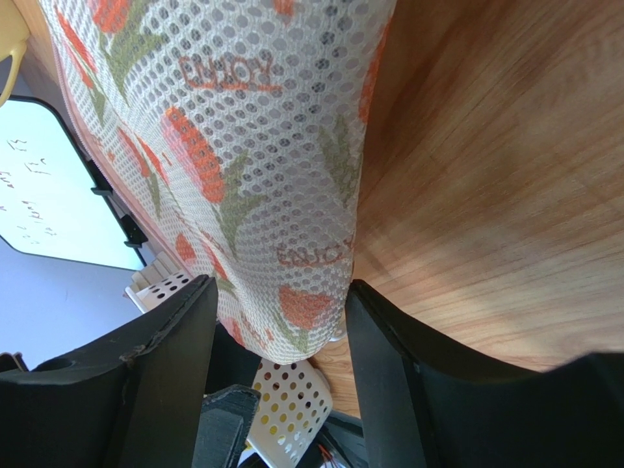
How much space is there between your fingertips and the fabric at (217, 88)?
Approx. 3.2 inches.

